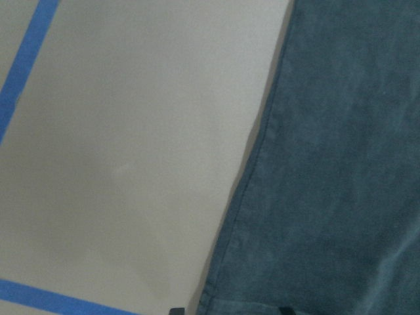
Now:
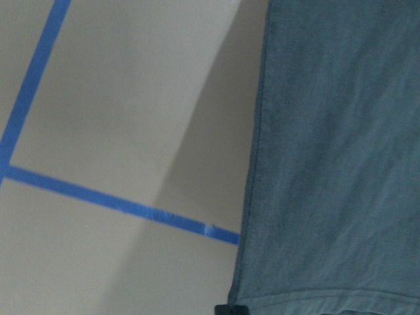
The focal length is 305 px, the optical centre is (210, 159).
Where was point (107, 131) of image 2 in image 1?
[90, 211]
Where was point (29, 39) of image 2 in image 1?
out of view
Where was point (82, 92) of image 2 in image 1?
[56, 160]
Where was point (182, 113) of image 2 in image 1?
[193, 181]
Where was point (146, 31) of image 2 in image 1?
[142, 75]
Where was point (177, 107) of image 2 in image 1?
[185, 173]
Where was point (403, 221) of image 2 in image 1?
out of view
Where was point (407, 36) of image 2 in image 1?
out of view
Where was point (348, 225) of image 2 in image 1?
out of view
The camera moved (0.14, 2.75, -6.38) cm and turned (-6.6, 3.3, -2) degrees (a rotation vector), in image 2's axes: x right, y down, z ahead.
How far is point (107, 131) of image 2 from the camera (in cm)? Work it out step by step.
In image 1: (90, 211)
Lens distortion: small
With the camera's turn undone = (90, 211) rotated by (6.6, -3.3, 2) degrees = (70, 172)
Parallax in y = 172 - 131 = 41 px
Pixels from centre = 172 - 159 = 13 px
Depth = (focal length * move down - pixels from centre * move ahead) / parallax = (305 * 2.75 - 13 * (-6.38)) / 41 = (838.75 - (-82.94)) / 41 = 921.69 / 41 = 22.5 cm
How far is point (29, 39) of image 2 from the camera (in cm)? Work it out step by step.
In image 1: out of view, so can't triangulate
Depth ≈ 21.1 cm
